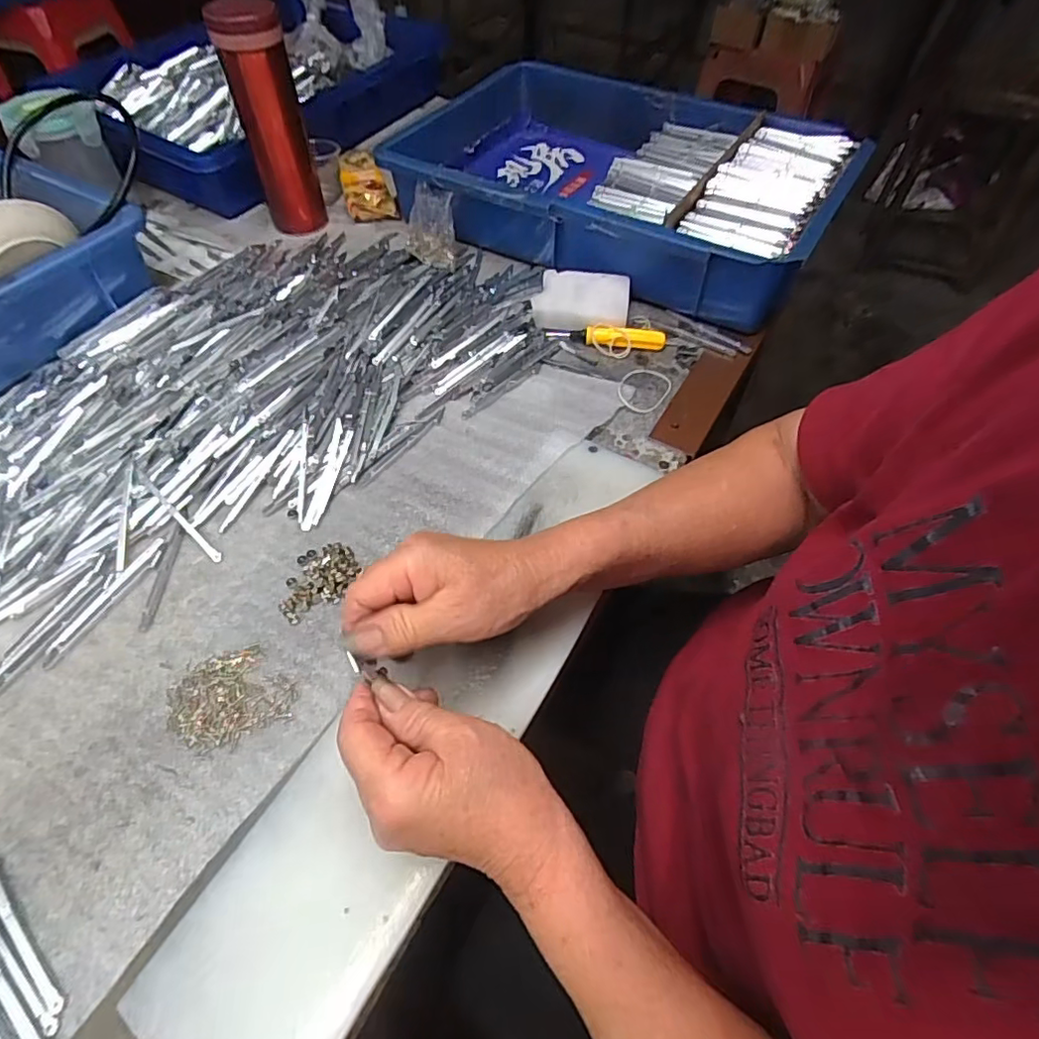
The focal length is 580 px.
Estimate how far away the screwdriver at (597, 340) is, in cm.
52.1
